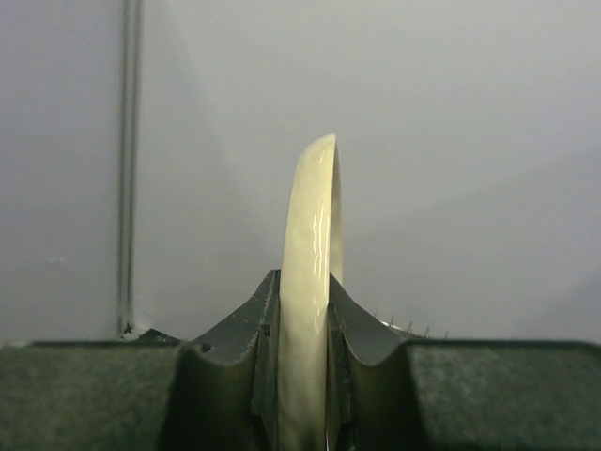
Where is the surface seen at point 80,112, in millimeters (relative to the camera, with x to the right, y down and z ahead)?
(-445, -233, 723)

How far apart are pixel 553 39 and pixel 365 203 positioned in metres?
0.400

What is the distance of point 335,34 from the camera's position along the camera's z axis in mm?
661

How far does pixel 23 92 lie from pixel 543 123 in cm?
87.3

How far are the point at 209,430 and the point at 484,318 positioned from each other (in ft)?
2.626

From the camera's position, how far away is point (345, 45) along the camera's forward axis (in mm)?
661

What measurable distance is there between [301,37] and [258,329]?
0.705m

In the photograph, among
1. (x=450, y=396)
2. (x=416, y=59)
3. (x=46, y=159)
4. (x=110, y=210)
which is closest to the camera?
(x=450, y=396)

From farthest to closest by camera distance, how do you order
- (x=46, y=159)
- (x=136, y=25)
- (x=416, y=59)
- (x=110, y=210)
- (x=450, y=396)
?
(x=110, y=210), (x=136, y=25), (x=46, y=159), (x=416, y=59), (x=450, y=396)

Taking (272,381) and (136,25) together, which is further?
(136,25)

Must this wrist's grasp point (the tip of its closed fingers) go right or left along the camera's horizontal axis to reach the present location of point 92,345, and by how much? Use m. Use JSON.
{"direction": "left", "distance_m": 0.018}

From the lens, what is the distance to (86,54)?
2.298 feet

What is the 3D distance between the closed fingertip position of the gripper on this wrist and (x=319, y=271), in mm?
44

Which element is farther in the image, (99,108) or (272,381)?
(99,108)

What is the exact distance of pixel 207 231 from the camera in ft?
2.877

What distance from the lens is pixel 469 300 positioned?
73.4cm

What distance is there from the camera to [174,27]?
74.5 cm

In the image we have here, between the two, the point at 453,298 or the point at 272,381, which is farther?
the point at 453,298

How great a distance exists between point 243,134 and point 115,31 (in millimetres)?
332

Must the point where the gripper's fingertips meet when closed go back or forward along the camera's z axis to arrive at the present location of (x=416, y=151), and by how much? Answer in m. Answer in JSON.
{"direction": "forward", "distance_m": 0.529}

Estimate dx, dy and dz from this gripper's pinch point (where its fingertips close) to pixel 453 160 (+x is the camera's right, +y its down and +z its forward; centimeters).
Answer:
(27.1, -14.5, 51.4)

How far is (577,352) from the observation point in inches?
1.31

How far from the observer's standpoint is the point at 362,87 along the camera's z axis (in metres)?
0.673

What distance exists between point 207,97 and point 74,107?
25.4cm

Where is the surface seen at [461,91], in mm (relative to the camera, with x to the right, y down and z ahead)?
(270, -237, 627)

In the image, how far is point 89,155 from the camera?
0.773m

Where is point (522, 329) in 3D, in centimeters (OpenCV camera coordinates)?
(43.1, 19.7, 71.9)
